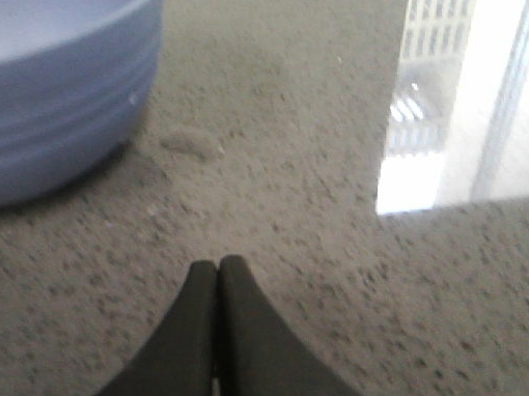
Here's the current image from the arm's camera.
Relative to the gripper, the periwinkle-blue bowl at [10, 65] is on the left.
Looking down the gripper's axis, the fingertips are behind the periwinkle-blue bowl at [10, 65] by 38 millimetres.
